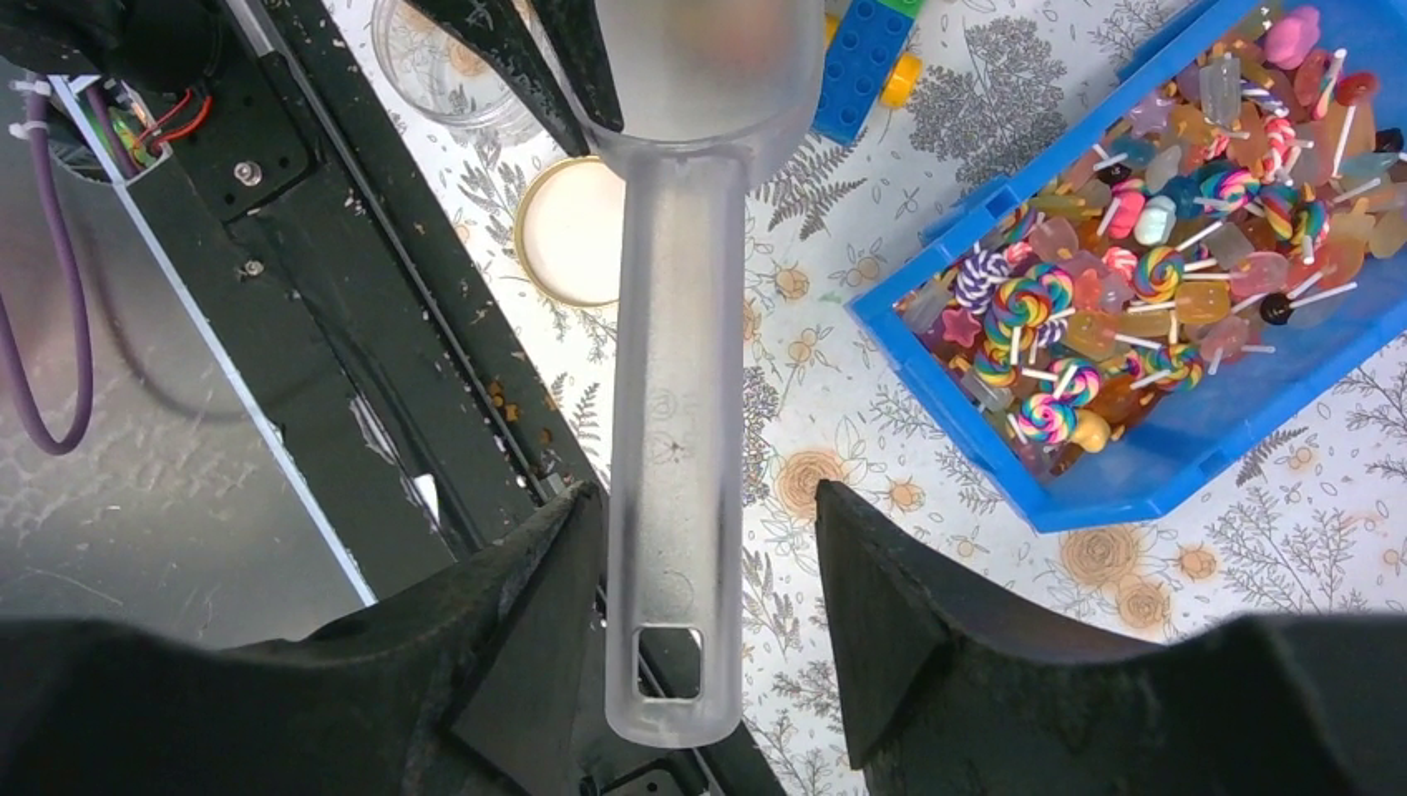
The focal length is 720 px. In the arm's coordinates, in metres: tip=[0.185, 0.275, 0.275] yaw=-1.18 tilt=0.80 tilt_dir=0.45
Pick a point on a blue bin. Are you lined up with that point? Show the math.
Blue bin: pixel (1125, 485)
Where the gripper would land if lowered straight down: (706, 494)
Error right in the picture: about 0.175 m
Error up in the picture: about -0.033 m
Picture right, in the arm's axes = (cos(yaw), sin(yaw)) = (cos(-1.18), sin(-1.18)) = (0.381, -0.925)
Picture up, in the arm's axes = (-sin(yaw), cos(yaw)) = (0.925, 0.381)
Move = error right * picture right + error up * picture up = 0.175 * (0.381, -0.925) + (-0.033) * (0.925, 0.381) = (0.036, -0.174) m
Goal = tip + move = (0.185, 0.275) + (0.036, -0.174) = (0.221, 0.101) m
Distance to move = sqrt(0.036^2 + (-0.174)^2) = 0.178 m
Lined up (within 0.02 m)? 0.178 >= 0.02, so no
